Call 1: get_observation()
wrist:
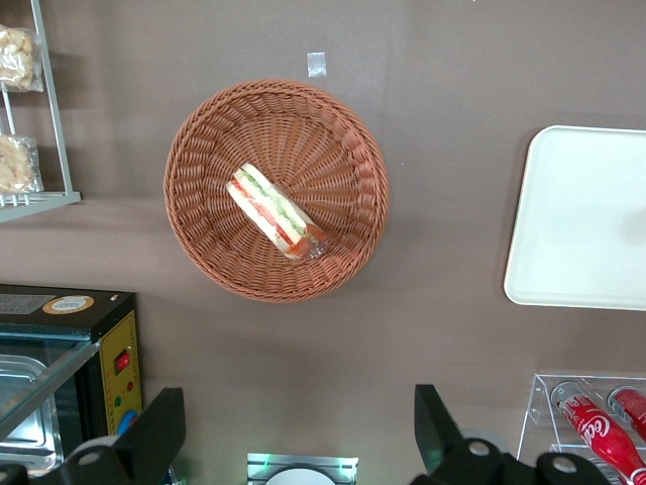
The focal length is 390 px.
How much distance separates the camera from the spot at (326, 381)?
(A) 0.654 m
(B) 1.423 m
(A) 0.654 m
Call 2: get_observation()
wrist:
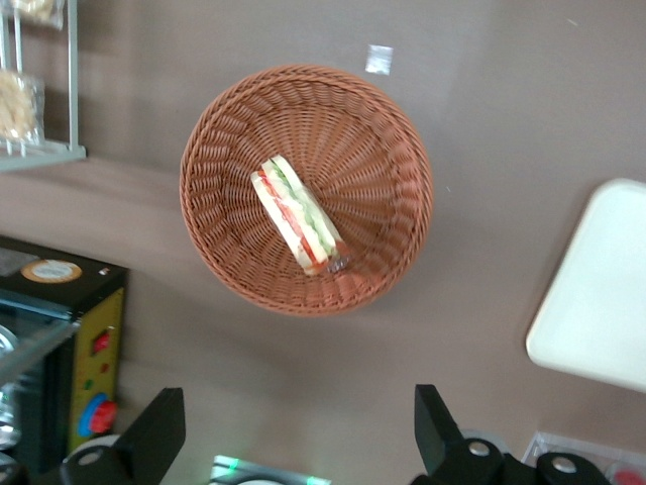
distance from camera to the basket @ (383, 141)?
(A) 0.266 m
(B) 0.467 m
(B) 0.467 m
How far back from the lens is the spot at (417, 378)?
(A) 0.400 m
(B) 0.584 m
(B) 0.584 m
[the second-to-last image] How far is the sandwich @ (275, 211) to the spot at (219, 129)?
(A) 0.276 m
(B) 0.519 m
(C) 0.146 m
(C) 0.146 m
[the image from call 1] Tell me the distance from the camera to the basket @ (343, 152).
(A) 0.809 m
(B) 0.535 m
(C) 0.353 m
(B) 0.535 m
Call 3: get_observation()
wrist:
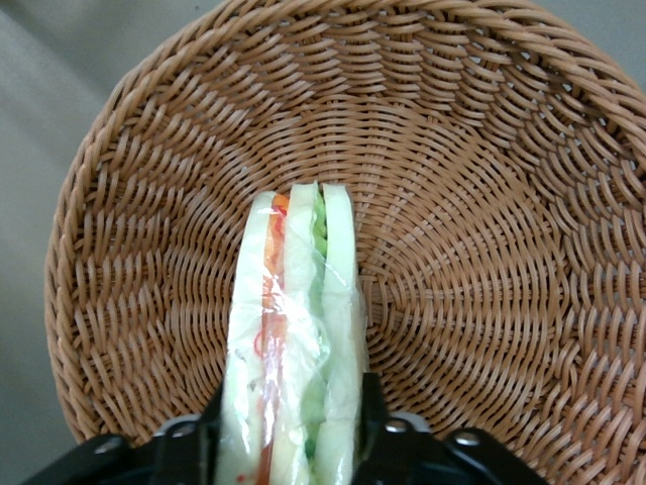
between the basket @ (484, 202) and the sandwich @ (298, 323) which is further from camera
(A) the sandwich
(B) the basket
(B) the basket
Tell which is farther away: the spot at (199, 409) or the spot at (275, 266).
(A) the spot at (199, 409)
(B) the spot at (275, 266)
(A) the spot at (199, 409)
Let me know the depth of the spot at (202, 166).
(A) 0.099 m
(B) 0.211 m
(B) 0.211 m
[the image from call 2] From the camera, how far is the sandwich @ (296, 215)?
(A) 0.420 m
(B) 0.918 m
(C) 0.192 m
(A) 0.420 m
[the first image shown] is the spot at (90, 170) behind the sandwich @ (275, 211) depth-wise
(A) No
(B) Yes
(B) Yes
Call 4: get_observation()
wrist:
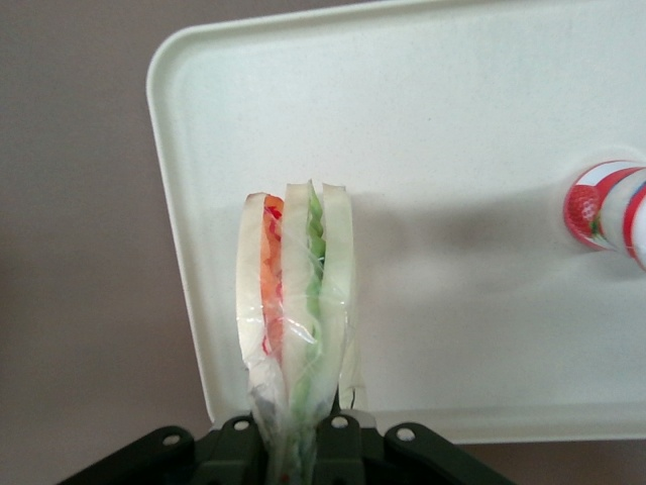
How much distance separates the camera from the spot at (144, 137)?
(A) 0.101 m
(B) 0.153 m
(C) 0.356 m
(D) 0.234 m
(D) 0.234 m
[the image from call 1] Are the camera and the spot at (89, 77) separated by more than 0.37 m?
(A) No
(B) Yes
(B) Yes
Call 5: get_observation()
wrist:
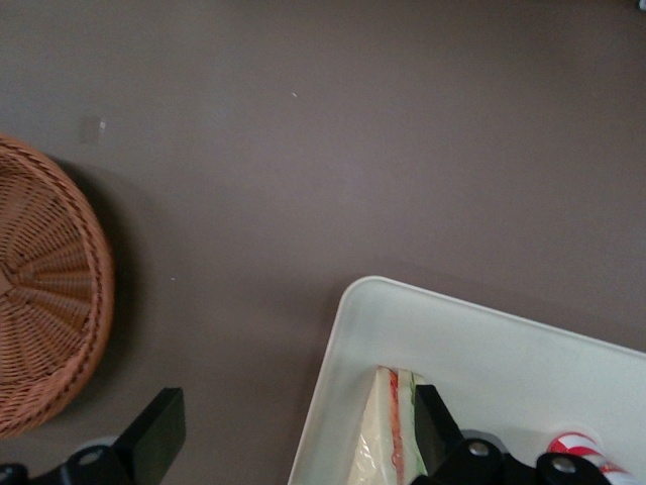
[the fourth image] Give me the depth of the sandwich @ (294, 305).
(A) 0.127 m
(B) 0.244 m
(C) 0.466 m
(A) 0.127 m
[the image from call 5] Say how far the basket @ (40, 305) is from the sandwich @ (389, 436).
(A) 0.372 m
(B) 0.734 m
(A) 0.372 m
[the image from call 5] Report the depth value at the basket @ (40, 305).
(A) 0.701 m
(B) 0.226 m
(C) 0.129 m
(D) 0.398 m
(D) 0.398 m
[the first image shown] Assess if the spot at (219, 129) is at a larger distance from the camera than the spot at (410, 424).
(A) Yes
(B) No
(B) No
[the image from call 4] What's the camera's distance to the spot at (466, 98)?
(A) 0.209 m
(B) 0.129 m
(A) 0.209 m
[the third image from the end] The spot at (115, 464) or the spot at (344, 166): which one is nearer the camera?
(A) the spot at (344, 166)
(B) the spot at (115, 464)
(B) the spot at (115, 464)
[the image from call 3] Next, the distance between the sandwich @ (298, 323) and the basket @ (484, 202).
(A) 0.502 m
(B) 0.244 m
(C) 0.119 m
(C) 0.119 m
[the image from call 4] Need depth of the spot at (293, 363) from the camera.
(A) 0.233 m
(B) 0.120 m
(B) 0.120 m
